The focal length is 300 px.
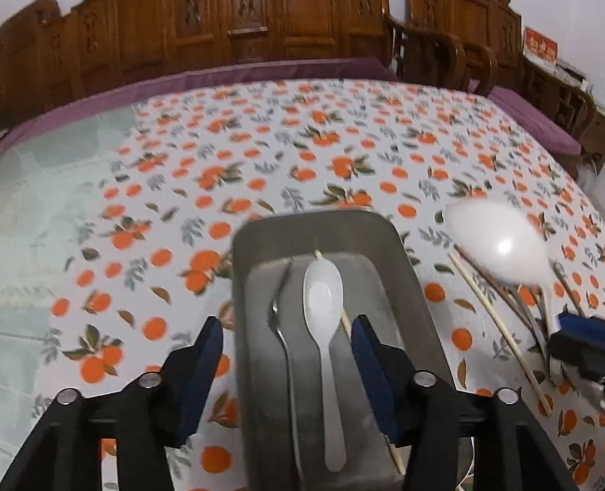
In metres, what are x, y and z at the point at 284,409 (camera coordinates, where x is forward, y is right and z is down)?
(0.176, -0.011, 0.109)

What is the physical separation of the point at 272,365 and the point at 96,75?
1.422 m

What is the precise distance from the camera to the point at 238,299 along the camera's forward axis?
0.196 metres

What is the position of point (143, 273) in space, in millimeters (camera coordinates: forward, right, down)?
(247, -147, 26)

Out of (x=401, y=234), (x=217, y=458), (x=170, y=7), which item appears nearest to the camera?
(x=217, y=458)

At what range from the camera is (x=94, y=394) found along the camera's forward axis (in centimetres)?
16.9

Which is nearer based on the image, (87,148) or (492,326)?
(492,326)

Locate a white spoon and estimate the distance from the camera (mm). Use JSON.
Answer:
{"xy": [325, 301], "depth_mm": 218}

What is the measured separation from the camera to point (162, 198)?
313mm

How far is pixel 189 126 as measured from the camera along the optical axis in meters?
0.426

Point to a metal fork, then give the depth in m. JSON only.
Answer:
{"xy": [289, 379], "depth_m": 0.190}

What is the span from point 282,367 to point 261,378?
17 mm

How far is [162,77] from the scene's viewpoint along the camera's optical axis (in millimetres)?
983

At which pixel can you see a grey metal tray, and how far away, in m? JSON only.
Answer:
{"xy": [414, 287], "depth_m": 0.189}

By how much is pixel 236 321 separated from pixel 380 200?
0.213m

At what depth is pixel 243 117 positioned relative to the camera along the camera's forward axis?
1.444ft

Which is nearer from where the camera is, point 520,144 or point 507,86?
point 520,144

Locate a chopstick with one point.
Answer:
(347, 323)

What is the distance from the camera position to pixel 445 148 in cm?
40.3

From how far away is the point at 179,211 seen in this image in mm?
299

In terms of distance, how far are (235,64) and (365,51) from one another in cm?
54.4
